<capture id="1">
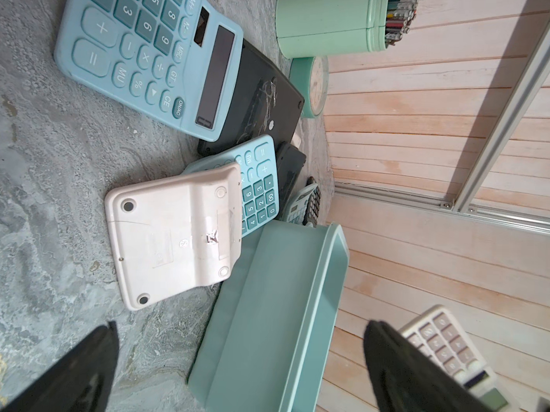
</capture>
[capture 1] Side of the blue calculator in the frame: left.
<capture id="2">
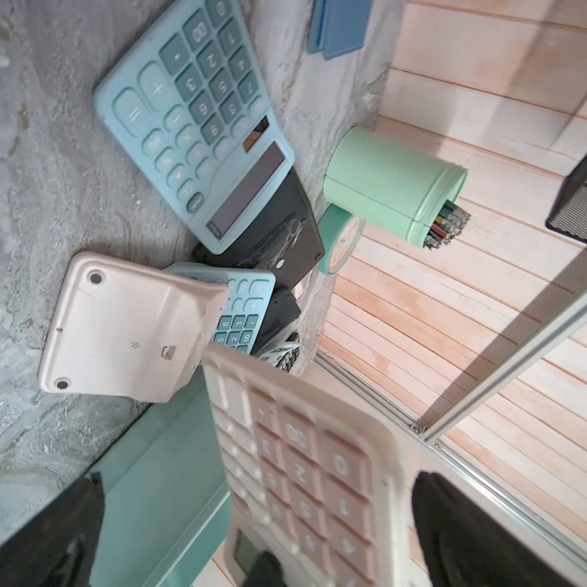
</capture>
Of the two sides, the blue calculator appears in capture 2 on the left.
